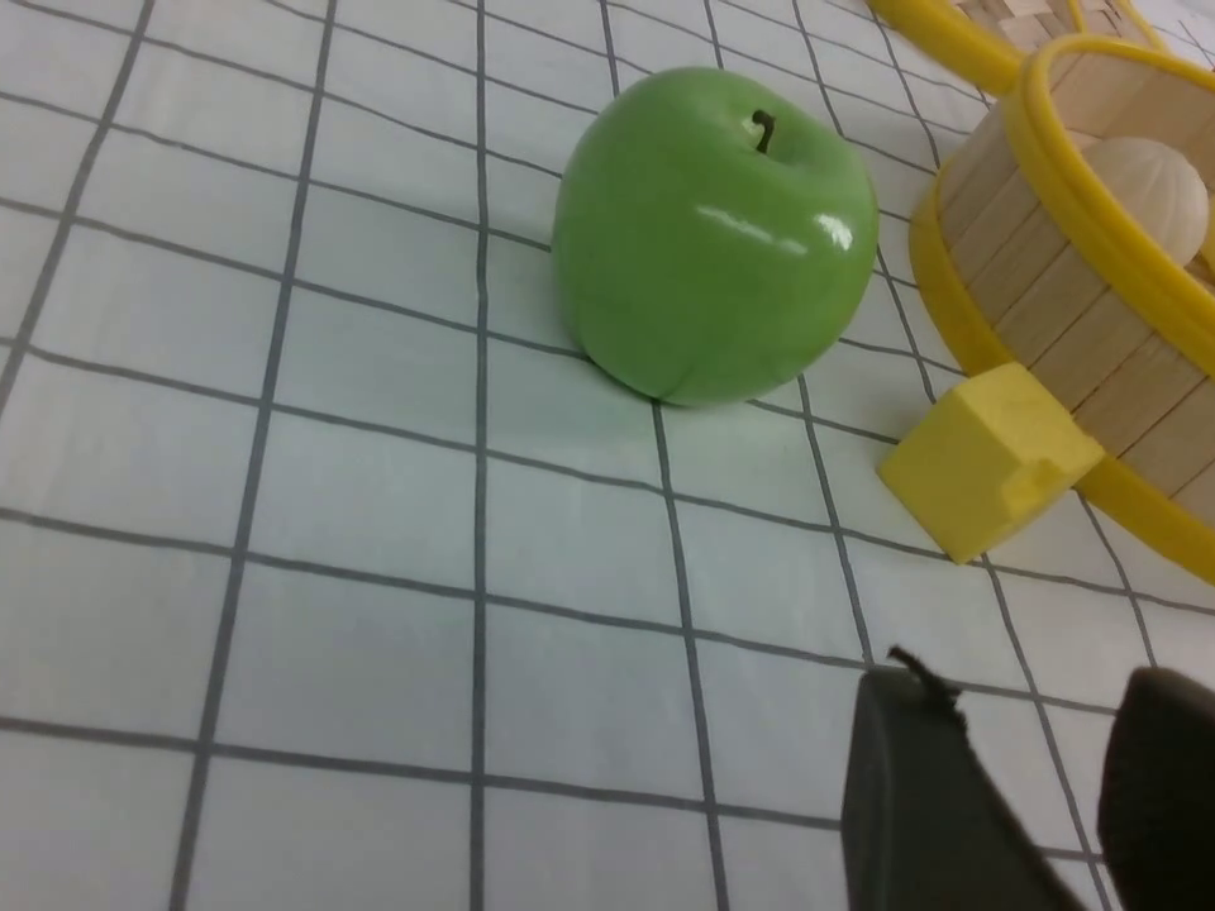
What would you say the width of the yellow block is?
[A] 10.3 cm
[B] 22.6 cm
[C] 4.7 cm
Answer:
C
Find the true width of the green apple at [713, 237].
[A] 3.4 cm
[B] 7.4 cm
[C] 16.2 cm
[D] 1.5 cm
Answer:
B
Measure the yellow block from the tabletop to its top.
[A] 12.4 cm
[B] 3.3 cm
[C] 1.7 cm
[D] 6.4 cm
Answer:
B
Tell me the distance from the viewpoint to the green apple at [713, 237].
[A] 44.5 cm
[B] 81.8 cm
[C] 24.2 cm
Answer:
C
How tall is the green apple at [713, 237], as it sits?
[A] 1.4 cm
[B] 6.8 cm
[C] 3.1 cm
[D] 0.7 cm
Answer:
B
